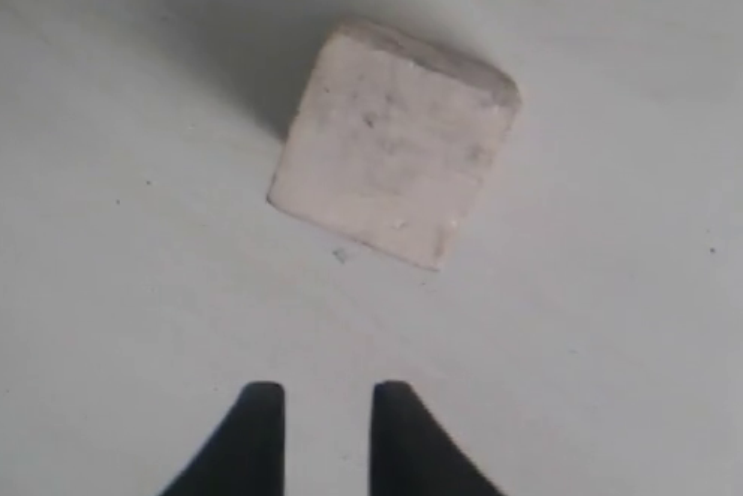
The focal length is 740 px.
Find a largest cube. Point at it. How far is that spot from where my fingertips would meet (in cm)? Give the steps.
Where the fingertips would meet: at (320, 428), depth ≈ 12.0 cm
Largest cube: at (402, 125), depth ≈ 14.2 cm
Forward = object depth − fingertip depth = 14.2 − 12.0 = 2.2 cm
Right of the fingertips ≈ 1.6 cm
Down from the fingertips ≈ -5.2 cm
Distance = √(forward² + right² + down²) = √(2.2² + 1.6² + (-5.2)²) = 5.9 cm
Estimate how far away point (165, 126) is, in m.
0.194
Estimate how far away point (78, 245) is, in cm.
21.1
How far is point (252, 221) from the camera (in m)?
0.198
